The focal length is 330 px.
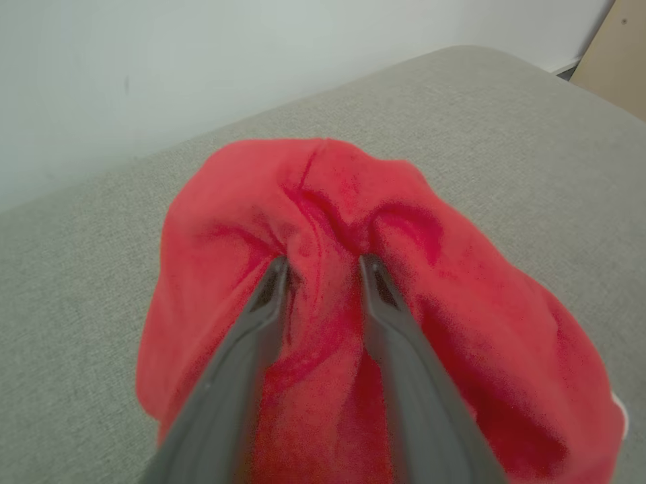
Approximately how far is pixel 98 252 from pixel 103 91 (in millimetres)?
242

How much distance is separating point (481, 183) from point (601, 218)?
9.3 cm

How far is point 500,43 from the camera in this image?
28.63 inches

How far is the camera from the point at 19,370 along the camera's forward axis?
158 millimetres

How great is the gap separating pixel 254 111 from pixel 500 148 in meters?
0.335

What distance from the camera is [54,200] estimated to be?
242mm

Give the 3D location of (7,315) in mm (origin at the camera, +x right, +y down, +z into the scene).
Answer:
(-181, 42, 176)

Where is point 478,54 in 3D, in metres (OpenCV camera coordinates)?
(0.196, -0.236, 0.415)

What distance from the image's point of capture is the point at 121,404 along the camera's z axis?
151mm

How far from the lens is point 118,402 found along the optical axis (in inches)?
5.94

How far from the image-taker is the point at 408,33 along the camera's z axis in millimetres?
559

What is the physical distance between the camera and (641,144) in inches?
12.38

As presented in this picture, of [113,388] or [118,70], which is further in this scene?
[118,70]

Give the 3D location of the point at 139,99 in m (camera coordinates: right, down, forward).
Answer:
(-0.212, -0.166, 0.378)

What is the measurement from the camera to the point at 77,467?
0.439ft

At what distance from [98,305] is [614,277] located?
328mm

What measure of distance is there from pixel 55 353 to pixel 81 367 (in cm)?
1.8

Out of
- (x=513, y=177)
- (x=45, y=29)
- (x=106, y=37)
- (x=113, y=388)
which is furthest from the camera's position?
(x=106, y=37)

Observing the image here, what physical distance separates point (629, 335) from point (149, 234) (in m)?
0.312

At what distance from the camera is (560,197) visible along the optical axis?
0.836 feet

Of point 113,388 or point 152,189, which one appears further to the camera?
point 152,189

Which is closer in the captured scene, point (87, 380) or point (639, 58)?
point (87, 380)

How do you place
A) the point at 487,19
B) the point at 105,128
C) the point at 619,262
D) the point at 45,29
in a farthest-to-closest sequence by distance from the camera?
1. the point at 487,19
2. the point at 105,128
3. the point at 45,29
4. the point at 619,262
